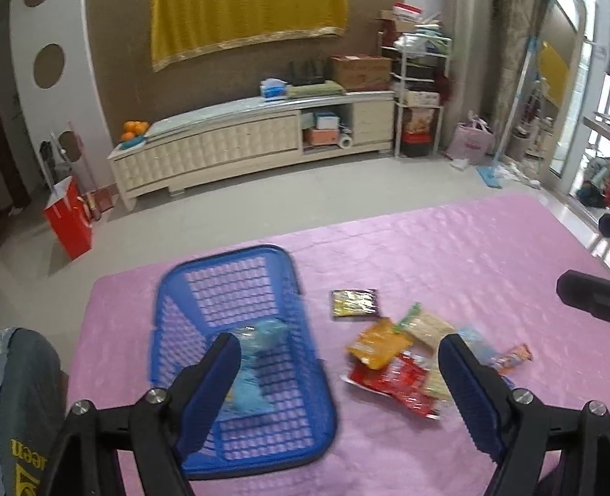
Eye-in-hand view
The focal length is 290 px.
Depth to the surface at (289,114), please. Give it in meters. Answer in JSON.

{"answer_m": 1.470}

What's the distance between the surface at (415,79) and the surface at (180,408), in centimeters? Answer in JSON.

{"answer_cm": 179.1}

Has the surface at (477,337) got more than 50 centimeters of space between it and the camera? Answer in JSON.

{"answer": false}

